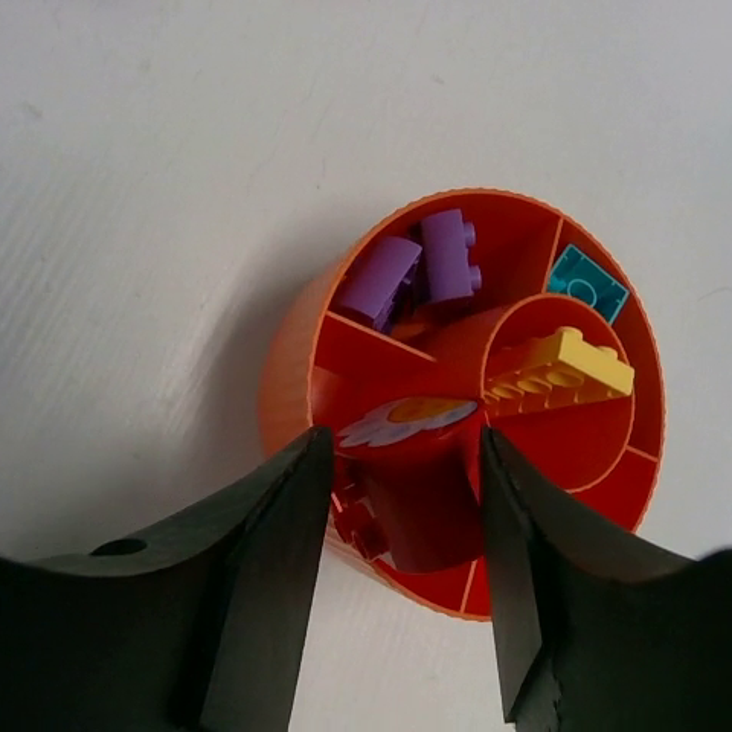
**Question:** Should the gripper head right in the camera's view if it wants to get sideways closer to the yellow brick at <558, 366>?
**Answer:** yes

**Question:** If you stood opposite the camera facing the lens, which side is the cyan brick at <584, 285> on, right or left?
**Answer:** left

**Question:** Relative to the gripper in the camera image, which side does the yellow brick at <558, 366> leave unoccupied, left or right?
**Answer:** left

